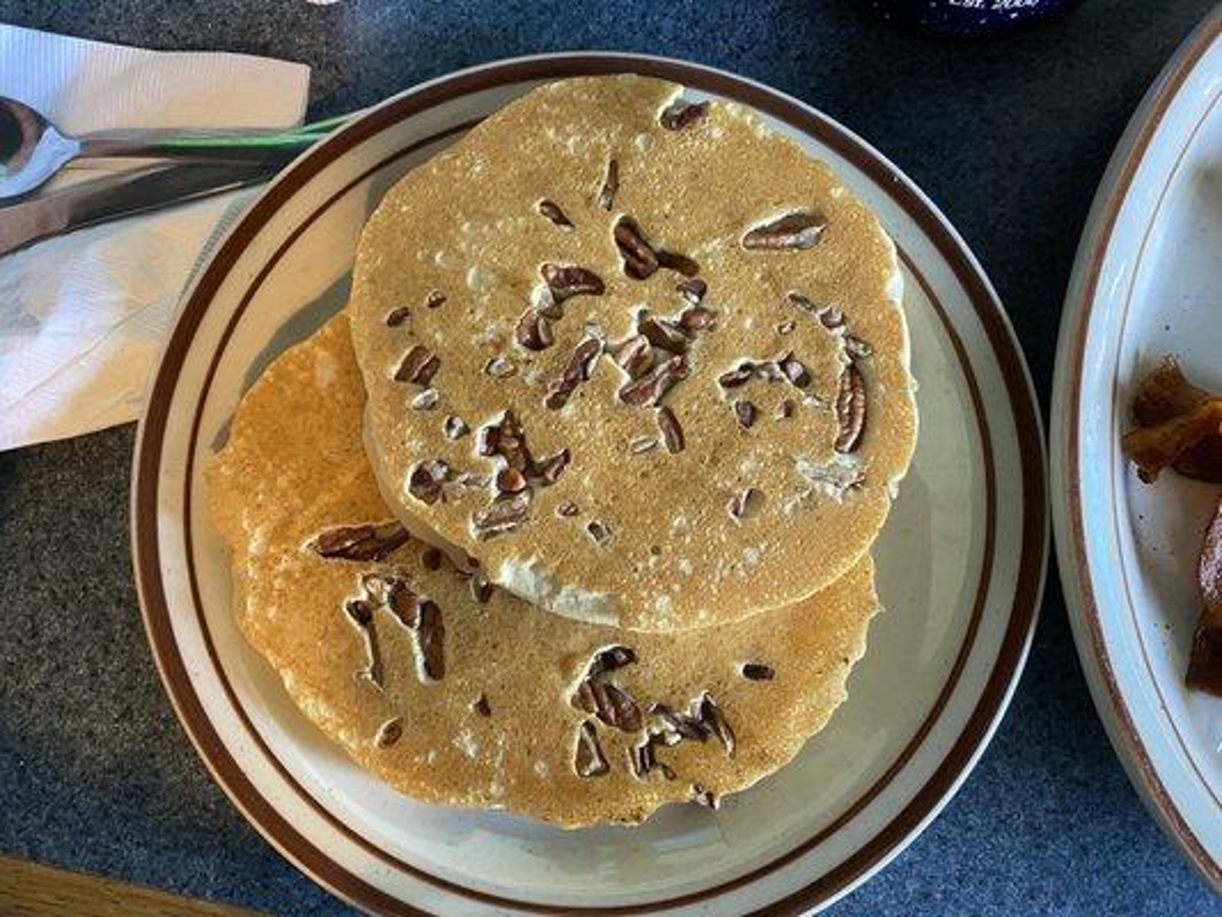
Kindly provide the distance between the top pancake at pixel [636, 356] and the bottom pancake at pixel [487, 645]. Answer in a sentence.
The Euclidean distance from the top pancake at pixel [636, 356] to the bottom pancake at pixel [487, 645] measures 3.5 inches.

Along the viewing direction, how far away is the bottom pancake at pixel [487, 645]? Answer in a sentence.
The range from the camera to the bottom pancake at pixel [487, 645] is 23.7 inches.

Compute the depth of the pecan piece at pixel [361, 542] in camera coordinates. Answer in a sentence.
The scene depth at the pecan piece at pixel [361, 542] is 23.9 inches.

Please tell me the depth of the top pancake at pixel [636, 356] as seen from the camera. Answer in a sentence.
The top pancake at pixel [636, 356] has a depth from the camera of 23.3 inches.

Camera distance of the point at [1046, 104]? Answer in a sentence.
The camera is separated from the point at [1046, 104] by 26.0 inches.

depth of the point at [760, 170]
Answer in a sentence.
Seen from the camera, the point at [760, 170] lies at a depth of 23.7 inches.

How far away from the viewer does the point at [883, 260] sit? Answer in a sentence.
The point at [883, 260] lies at roughly 23.7 inches from the camera.

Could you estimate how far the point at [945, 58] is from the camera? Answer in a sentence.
From the look of it, the point at [945, 58] is 26.1 inches from the camera.

